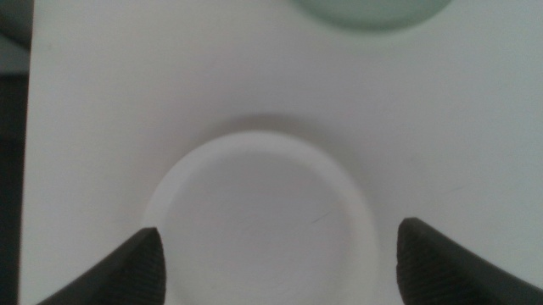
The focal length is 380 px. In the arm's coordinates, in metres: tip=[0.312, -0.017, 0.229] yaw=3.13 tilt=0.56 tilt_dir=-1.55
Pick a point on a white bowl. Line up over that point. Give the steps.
White bowl: at (264, 221)
Spot straight below the gripper: (286, 231)
Gap right in the picture ≈ -0.018 m
Gap up in the picture ≈ 0.009 m
Picture right, in the arm's axes = (cos(yaw), sin(yaw)) = (cos(3.13), sin(3.13)) = (-1.000, 0.012)
Picture up, in the arm's axes = (-sin(yaw), cos(yaw)) = (-0.012, -1.000)
Move = gap right × picture right + gap up × picture up = -0.018 × (-1.000, 0.012) + 0.009 × (-0.012, -1.000) = (0.018, -0.009) m
Goal = tip + move = (0.312, -0.017) + (0.018, -0.009) = (0.330, -0.026) m
Distance to move = √(0.018² + (-0.009)²) = 0.02012 m
Already lined up (within 0.02 m)? 0.02012 ≥ 0.02, so no
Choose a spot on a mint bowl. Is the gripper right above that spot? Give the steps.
Mint bowl: at (368, 13)
Spot straight below the gripper: (286, 231)
Gap right in the picture ≈ 0.082 m
Gap up in the picture ≈ 0.188 m
Picture right, in the arm's axes = (cos(yaw), sin(yaw)) = (cos(3.13), sin(3.13)) = (-1.000, 0.012)
Picture up, in the arm's axes = (-sin(yaw), cos(yaw)) = (-0.012, -1.000)
Move = gap right × picture right + gap up × picture up = 0.082 × (-1.000, 0.012) + 0.188 × (-0.012, -1.000) = (-0.084, -0.187) m
Goal = tip + move = (0.312, -0.017) + (-0.084, -0.187) = (0.228, -0.204) m
Distance to move = √((-0.084)² + (-0.187)²) = 0.205 m
Lined up (within 0.02 m)? 0.205 ≥ 0.02, so no
